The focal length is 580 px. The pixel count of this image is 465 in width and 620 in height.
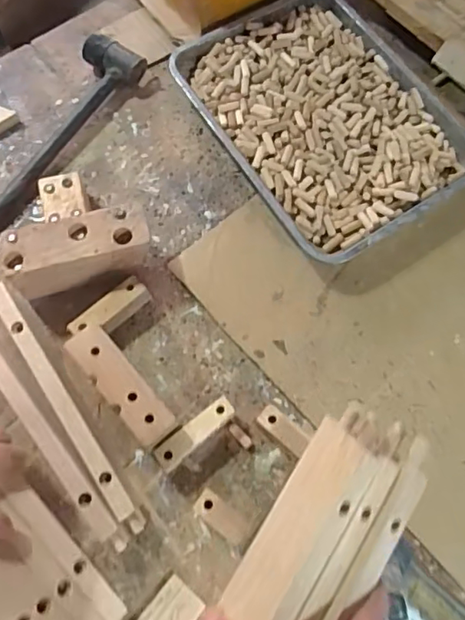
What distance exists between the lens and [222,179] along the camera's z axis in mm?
763

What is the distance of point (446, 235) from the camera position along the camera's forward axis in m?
0.731

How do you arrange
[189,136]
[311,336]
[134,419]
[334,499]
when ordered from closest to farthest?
[334,499] → [134,419] → [311,336] → [189,136]

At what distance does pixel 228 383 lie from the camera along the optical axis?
2.266 ft

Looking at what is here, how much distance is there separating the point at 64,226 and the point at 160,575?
38.0cm

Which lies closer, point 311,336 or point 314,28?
point 311,336

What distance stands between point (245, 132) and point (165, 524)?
0.471m

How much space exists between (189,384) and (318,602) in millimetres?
328

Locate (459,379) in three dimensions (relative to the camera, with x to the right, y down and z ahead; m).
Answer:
(0.268, 0.079, 0.679)

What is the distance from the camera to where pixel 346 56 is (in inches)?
30.93

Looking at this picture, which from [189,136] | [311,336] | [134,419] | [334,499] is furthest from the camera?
[189,136]

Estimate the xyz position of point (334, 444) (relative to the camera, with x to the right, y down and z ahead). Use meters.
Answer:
(0.070, 0.088, 0.401)

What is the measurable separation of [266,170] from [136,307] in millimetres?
236

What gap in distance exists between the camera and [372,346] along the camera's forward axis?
690 millimetres

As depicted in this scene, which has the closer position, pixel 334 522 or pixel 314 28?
pixel 334 522

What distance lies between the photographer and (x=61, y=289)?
711mm

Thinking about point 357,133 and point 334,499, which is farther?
point 357,133

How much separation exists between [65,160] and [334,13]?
1.468 feet

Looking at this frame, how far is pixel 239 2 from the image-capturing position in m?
0.798

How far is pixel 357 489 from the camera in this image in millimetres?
391

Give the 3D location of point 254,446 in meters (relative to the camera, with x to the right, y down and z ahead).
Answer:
(0.027, 0.147, 0.667)

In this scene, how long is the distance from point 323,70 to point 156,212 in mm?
310

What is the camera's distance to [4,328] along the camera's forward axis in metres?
0.679
